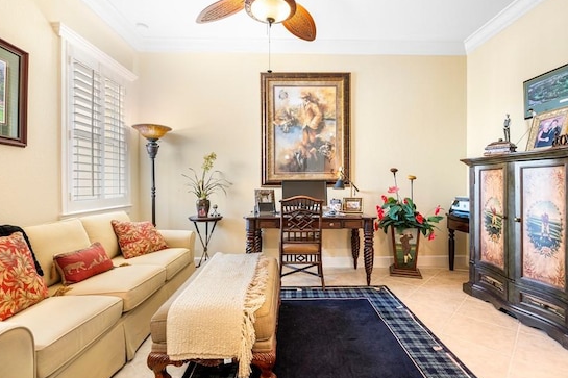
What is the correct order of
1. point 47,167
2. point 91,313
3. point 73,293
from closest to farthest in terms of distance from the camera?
point 91,313
point 73,293
point 47,167

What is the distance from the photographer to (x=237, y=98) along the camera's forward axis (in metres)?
3.73

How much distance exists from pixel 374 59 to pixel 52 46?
138 inches

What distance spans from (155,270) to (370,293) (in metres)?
2.09

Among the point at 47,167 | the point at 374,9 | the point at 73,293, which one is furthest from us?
the point at 374,9

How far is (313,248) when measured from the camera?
289 cm

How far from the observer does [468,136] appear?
11.9 feet

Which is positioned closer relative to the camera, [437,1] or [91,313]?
[91,313]

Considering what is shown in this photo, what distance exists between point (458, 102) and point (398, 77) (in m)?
0.91

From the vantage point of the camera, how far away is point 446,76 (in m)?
3.62

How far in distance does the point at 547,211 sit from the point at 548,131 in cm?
78

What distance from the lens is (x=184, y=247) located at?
117 inches

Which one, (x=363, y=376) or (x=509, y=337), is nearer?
(x=363, y=376)

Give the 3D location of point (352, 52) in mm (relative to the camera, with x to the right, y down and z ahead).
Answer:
(957, -1882, 3635)

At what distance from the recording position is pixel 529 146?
2359 millimetres

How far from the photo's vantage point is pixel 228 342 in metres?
1.48

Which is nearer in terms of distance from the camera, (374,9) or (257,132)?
(374,9)

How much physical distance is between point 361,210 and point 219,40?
9.51ft

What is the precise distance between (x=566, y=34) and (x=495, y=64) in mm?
862

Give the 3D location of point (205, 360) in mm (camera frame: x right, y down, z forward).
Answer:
(-412, 921, 1524)

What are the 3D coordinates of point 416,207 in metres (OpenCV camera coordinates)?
(1.84, 0.25, 3.65)

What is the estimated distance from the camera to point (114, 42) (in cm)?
327

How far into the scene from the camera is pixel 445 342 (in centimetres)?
196
